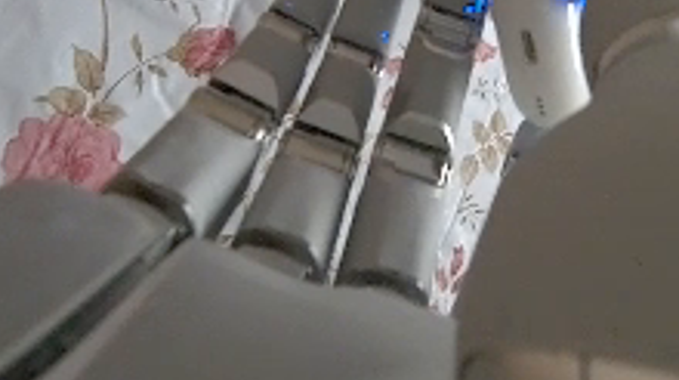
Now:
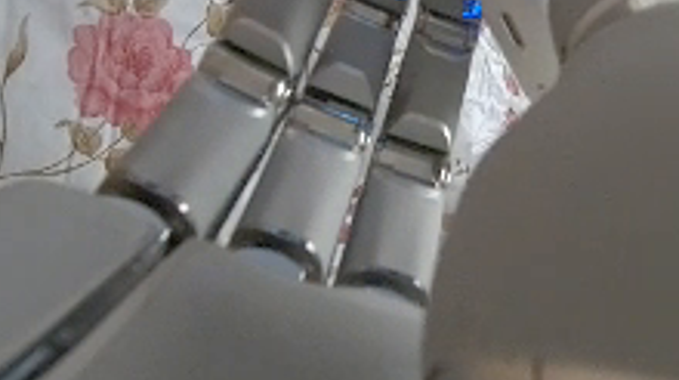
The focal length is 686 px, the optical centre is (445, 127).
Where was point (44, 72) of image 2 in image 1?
out of view
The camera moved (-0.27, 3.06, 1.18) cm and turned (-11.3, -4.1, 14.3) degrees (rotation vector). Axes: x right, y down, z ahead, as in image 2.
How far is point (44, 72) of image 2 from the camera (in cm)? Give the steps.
Match in image 1: out of view, so can't triangulate
Depth ≈ 45.1 cm
